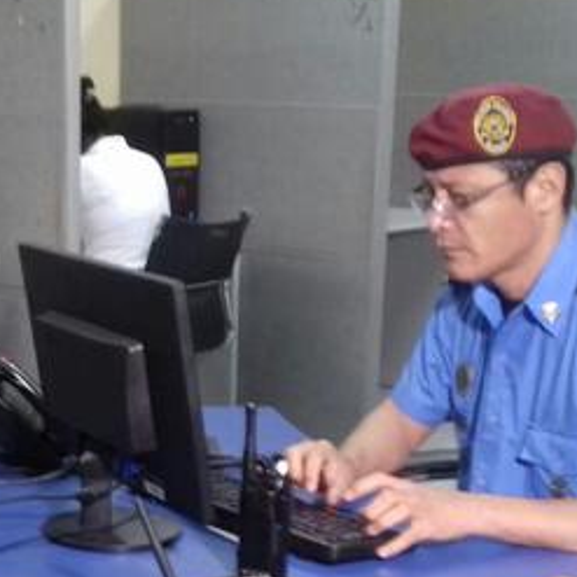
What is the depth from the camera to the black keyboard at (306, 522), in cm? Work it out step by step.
Edges: (211, 494), (375, 548)
Real size across the view ~ 20.8 cm
Apparent size = sqrt((375 - 211)**2 + (548 - 494)**2) = 173 px
Focal length ~ 1490 px
Distance = focal length * real size / apparent size = 1490 * 20.8 / 173 = 179.1 cm
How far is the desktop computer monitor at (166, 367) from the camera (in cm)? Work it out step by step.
Edges: (18, 245), (210, 502)
Real size across the view ~ 34.9 cm
Apparent size = sqrt((210 - 18)**2 + (502 - 245)**2) = 321 px
Distance = focal length * real size / apparent size = 1490 * 34.9 / 321 = 162.0 cm
